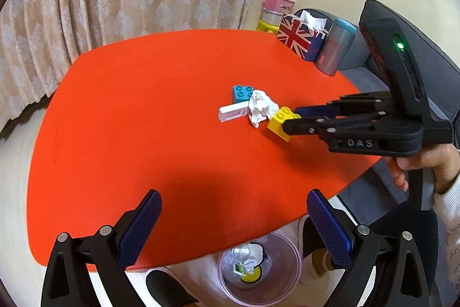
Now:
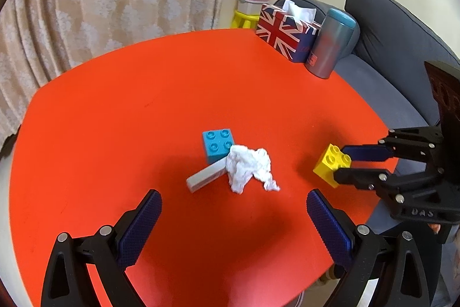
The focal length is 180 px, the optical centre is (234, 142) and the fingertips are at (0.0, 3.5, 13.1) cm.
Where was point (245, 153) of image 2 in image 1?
[263, 94]
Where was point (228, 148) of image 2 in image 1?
[251, 95]
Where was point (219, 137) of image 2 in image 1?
[245, 90]
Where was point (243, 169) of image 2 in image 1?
[261, 104]
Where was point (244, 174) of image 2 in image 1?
[261, 107]
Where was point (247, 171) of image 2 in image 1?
[264, 105]
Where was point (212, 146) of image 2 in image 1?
[239, 93]
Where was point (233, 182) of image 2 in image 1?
[252, 115]
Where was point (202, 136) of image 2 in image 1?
[233, 88]
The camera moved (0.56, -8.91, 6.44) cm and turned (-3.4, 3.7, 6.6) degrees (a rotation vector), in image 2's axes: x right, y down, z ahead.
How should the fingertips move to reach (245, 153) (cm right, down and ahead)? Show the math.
In image 1: (263, 94)
Lens distortion: small
Without the rotation = (263, 94) rotated by (3.4, -3.7, -6.6) degrees = (245, 80)
Shift in y = 80 - 153 = -73 px
Pixels from centre = 80 - 142 = -62 px
Depth = (focal length * move down - pixels from centre * move ahead) / shift = (180 * (-8.91) - (-62) * 6.44) / (-73) = (-1603.8 - (-399.28)) / (-73) = -1204.52 / (-73) = 16.5 cm
Right of the camera = (x - centre x) * depth / focal length = (245 - 234) * 16.5 / 180 = 1.0 cm
Down from the camera = (y - centre y) * depth / focal length = (153 - 142) * 16.5 / 180 = 1.0 cm
From the fingertips = (right, down, depth) - fingertips = (1.0, 1.0, 16.5) - (0.0, 3.5, 13.1) = (1.0, -2.5, 3.4) cm
If I closed now, would that point be between the fingertips? no
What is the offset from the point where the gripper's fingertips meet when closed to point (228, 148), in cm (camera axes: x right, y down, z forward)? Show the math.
In image 1: (251, 95)
Lens distortion: small
Without the rotation = (251, 95) rotated by (3.4, -3.7, -6.6) degrees = (233, 83)
Shift in y = 83 - 148 = -65 px
Pixels from centre = 83 - 142 = -59 px
Depth = (focal length * move down - pixels from centre * move ahead) / shift = (180 * (-8.91) - (-59) * 6.44) / (-65) = (-1603.8 - (-379.96)) / (-65) = -1223.84 / (-65) = 18.8 cm
Right of the camera = (x - centre x) * depth / focal length = (228 - 234) * 18.8 / 180 = -0.6 cm
Down from the camera = (y - centre y) * depth / focal length = (148 - 142) * 18.8 / 180 = 0.6 cm
From the fingertips = (right, down, depth) - fingertips = (-0.6, 0.6, 18.8) - (0.0, 3.5, 13.1) = (-0.6, -2.9, 5.7) cm
If I closed now, would that point be between the fingertips? no
